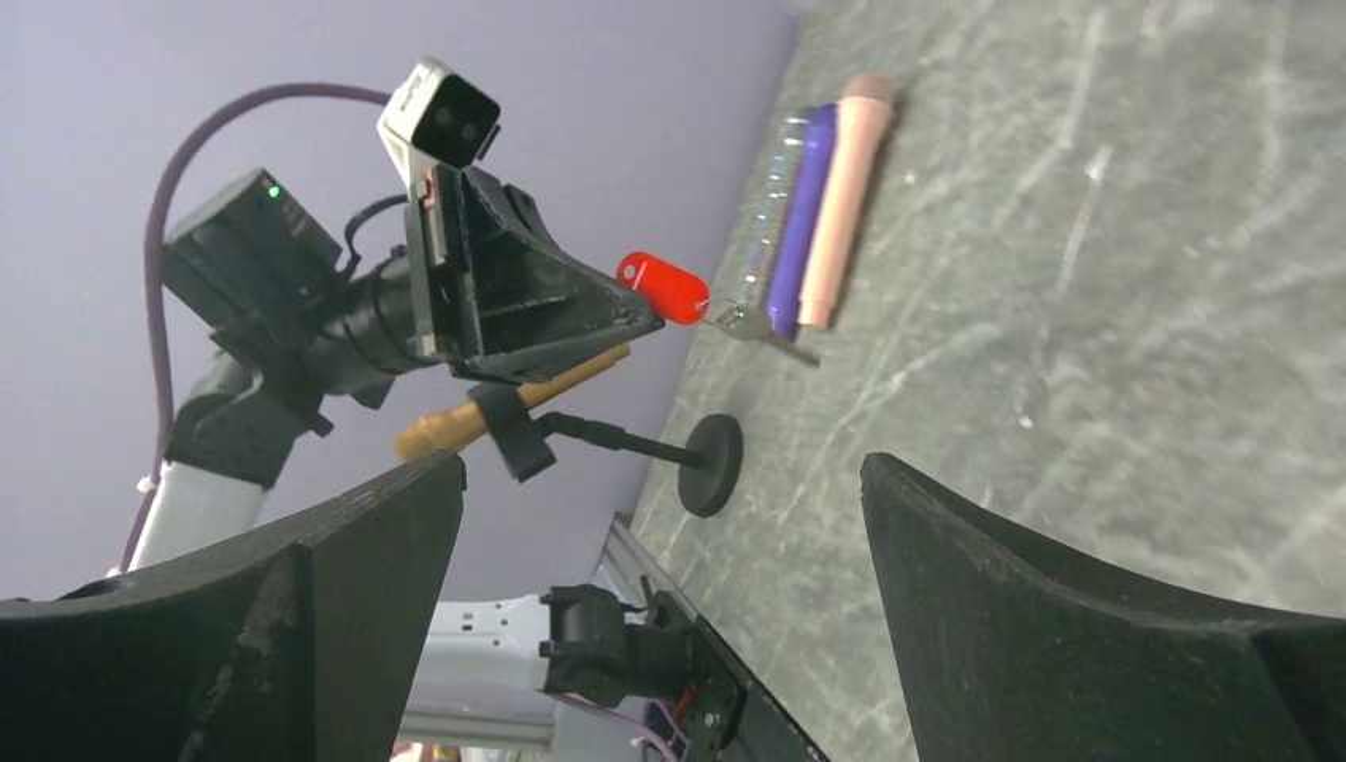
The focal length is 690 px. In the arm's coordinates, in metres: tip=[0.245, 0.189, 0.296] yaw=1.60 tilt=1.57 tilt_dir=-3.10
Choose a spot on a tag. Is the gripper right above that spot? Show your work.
Tag: pixel (664, 286)
Spot straight below the gripper: (1332, 669)
Error right in the picture ≈ -0.069 m
Error up in the picture ≈ 0.139 m
Picture right, in the arm's axes = (cos(yaw), sin(yaw)) = (cos(1.60), sin(1.60)) = (-0.029, 1.000)
Picture up, in the arm's axes = (-sin(yaw), cos(yaw)) = (-1.000, -0.029)
Move = error right * picture right + error up * picture up = -0.069 * (-0.029, 1.000) + 0.139 * (-1.000, -0.029) = (-0.137, -0.073) m
New position = tip + move = (0.245, 0.189) + (-0.137, -0.073) = (0.108, 0.116) m
Length of the move = sqrt((-0.137)^2 + (-0.073)^2) = 0.155 m
Lined up (within 0.02 m)? 0.155 >= 0.02, so no
